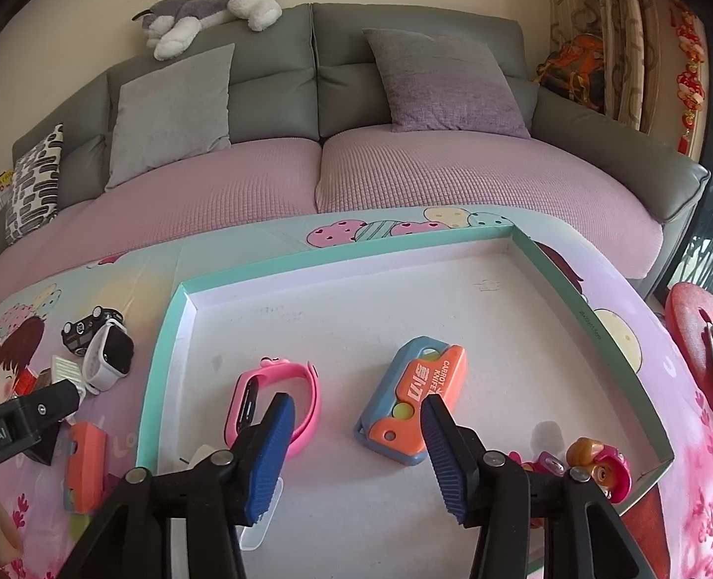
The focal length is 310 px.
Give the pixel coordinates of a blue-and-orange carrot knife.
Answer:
(414, 402)

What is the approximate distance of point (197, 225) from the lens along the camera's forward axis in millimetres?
393

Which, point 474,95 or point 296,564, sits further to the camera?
point 474,95

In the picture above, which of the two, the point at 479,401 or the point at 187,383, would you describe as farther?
the point at 187,383

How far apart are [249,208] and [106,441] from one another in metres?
0.354

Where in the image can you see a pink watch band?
(307,429)

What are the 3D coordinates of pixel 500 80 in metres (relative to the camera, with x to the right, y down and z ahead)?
(0.420, -0.632, 0.670)

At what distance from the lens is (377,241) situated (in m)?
0.235

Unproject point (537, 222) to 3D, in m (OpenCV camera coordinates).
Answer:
(0.221, -0.087, 0.321)

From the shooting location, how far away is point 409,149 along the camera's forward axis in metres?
0.531

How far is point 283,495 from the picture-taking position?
0.127 metres

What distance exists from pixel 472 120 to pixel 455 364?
75.4 centimetres

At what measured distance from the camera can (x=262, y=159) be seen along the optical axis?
591 mm

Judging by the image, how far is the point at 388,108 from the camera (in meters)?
0.754

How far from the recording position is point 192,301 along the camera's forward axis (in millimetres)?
225

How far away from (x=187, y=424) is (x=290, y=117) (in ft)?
2.847

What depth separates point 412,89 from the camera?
64.3 cm

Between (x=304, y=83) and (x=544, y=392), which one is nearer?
(x=544, y=392)

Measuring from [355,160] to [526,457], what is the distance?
1.706 feet
